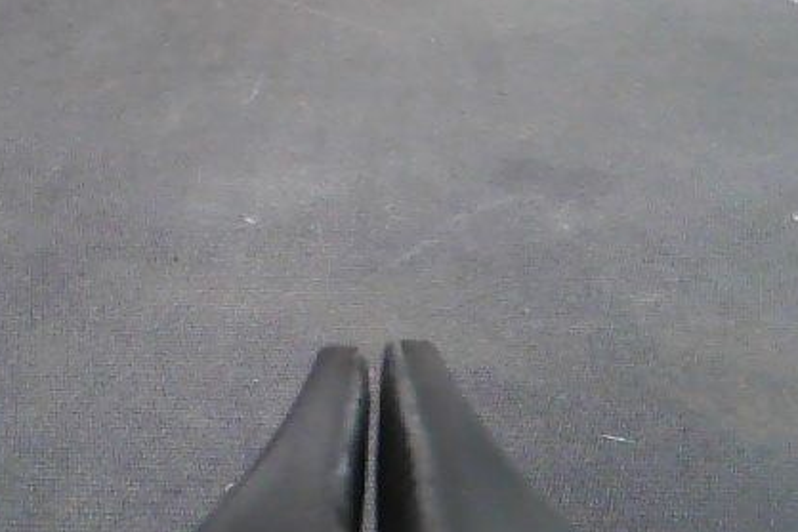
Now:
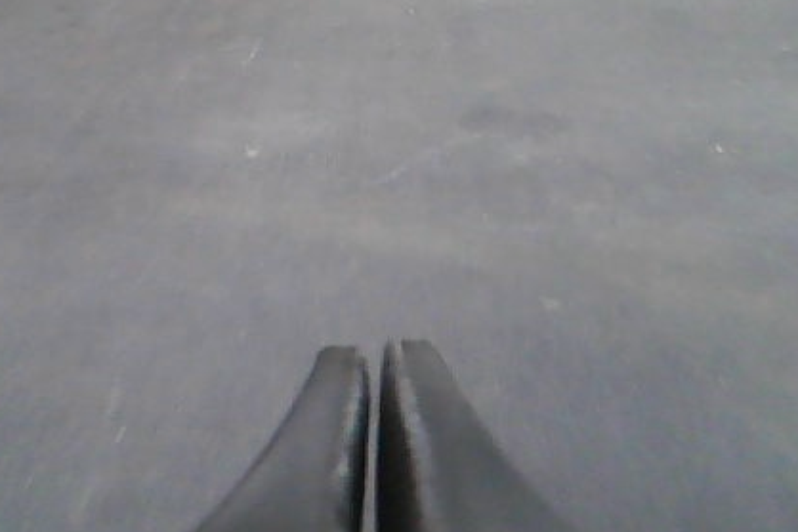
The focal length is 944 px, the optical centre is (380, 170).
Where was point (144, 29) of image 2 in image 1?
[135, 61]
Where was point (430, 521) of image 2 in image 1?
on the gripper
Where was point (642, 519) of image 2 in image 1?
out of view
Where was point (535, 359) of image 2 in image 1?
[601, 522]
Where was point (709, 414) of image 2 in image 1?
out of view
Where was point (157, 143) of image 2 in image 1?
[142, 207]
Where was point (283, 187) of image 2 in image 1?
[287, 267]
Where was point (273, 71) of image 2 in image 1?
[278, 113]
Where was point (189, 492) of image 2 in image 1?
out of view
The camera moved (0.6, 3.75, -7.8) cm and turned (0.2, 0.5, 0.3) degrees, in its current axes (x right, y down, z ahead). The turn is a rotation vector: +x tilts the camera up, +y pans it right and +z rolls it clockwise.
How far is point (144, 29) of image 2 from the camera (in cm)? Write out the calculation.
In image 1: (135, 61)
Lens distortion: small
Without the rotation = (135, 61) rotated by (-0.2, -0.5, -0.3) degrees = (126, 65)
Parallax in y = 65 - 29 = 36 px
Pixels from centre = 65 - 170 = -105 px
Depth = (focal length * move down - pixels from centre * move ahead) / parallax = (944 * 3.75 - (-105) * (-7.8)) / 36 = (3540 - 819) / 36 = 2721 / 36 = 75.6 cm
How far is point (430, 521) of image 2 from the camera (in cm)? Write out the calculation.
In image 1: it moves with the camera, so can't triangulate
Depth ~ 7.8 cm
